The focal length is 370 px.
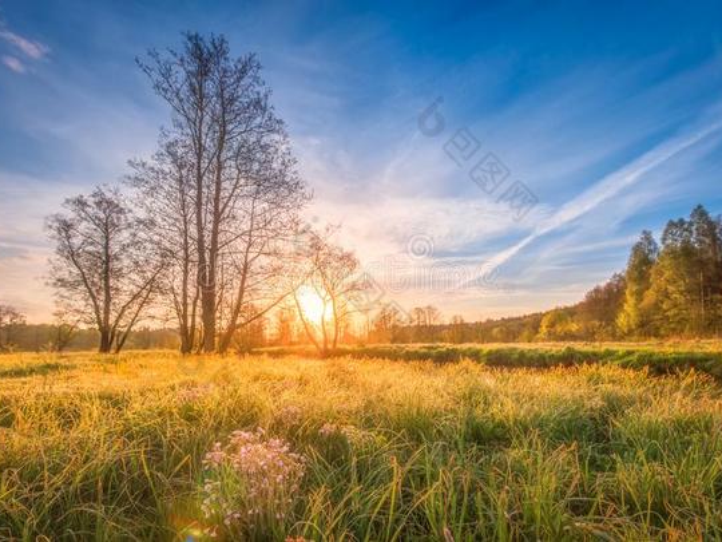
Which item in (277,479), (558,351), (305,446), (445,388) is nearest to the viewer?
(277,479)

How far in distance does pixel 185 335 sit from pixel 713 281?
53.5 metres

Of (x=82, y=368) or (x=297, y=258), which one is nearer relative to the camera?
(x=82, y=368)

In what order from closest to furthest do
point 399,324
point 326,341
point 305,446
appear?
point 305,446 < point 326,341 < point 399,324

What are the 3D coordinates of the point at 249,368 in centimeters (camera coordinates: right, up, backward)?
(-211, -184, -678)

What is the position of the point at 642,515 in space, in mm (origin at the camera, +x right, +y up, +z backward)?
(1636, -1431, -2187)

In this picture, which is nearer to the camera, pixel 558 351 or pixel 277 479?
pixel 277 479

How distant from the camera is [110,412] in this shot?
3.17 metres

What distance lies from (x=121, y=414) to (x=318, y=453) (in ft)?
6.62

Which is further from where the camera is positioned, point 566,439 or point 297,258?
point 297,258

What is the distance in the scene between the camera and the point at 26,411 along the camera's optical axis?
3228 mm

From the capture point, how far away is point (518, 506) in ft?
6.79

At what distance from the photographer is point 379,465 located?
2.61 m

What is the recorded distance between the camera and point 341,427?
123 inches

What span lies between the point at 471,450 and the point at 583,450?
114 cm

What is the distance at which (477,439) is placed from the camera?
11.6 feet

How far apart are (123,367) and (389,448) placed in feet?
21.2

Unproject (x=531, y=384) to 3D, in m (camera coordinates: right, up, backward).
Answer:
(2.81, -1.90, -6.16)

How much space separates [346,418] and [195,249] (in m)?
10.1

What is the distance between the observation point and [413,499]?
207 centimetres

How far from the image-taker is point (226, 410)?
348 cm

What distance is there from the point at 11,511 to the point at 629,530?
3.08m

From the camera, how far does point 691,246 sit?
1643 inches
